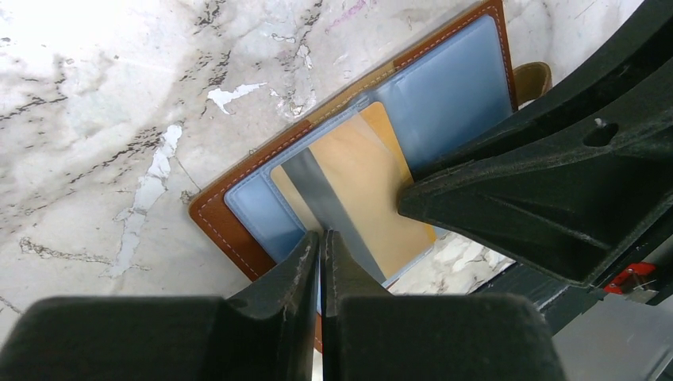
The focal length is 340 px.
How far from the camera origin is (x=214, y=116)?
122 mm

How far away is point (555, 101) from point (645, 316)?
0.501 m

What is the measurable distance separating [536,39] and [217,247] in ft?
0.633

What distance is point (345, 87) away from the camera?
0.141m

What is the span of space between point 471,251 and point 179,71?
193 mm

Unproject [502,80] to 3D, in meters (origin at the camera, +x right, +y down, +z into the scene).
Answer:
(0.082, -0.058, 0.173)

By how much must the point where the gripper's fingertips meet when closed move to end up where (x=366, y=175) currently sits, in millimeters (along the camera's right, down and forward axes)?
(19, -27, 4)

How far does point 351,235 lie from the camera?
162 millimetres

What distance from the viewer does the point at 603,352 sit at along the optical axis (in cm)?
42.4

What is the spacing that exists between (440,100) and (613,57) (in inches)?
2.50

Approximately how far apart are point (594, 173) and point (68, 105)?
0.171 metres

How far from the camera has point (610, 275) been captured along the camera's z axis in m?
0.126

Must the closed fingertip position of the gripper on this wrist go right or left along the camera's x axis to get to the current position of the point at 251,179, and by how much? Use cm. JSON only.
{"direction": "left", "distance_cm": 2.7}

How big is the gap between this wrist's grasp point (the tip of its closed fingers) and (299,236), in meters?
0.010

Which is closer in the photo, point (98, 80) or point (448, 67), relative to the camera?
point (98, 80)

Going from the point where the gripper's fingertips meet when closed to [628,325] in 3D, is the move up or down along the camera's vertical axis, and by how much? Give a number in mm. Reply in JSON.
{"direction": "down", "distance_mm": 148}

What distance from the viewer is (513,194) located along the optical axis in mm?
134

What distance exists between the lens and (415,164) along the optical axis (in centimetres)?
16.4

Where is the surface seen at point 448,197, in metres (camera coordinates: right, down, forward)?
(0.046, 0.001, 0.144)

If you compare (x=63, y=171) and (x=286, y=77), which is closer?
(x=63, y=171)

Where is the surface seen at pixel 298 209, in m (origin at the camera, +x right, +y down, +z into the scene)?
(-0.018, 0.007, 0.146)

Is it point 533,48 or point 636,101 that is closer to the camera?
point 636,101

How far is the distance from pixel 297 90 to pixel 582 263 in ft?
0.428

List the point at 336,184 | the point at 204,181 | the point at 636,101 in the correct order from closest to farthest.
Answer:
the point at 636,101
the point at 204,181
the point at 336,184

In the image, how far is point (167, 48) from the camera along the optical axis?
108 mm

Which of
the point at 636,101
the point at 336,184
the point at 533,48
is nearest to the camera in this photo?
the point at 636,101

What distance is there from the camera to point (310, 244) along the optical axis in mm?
123
